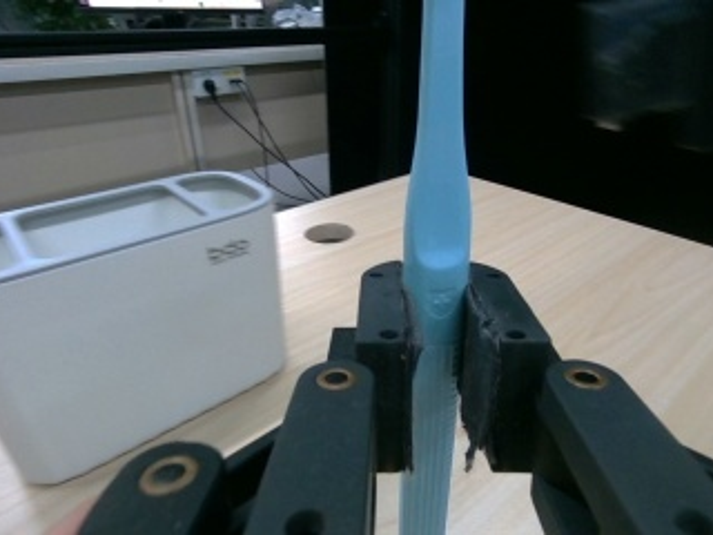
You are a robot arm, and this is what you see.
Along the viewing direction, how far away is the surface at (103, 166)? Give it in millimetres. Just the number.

1447

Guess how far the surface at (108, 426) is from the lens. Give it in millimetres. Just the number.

236

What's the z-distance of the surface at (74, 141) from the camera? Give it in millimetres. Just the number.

1377

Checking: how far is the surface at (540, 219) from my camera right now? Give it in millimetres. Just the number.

496

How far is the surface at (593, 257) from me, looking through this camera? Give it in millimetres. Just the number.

421

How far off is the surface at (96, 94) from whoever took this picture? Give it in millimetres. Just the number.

1359

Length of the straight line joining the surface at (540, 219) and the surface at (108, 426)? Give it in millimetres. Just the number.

425

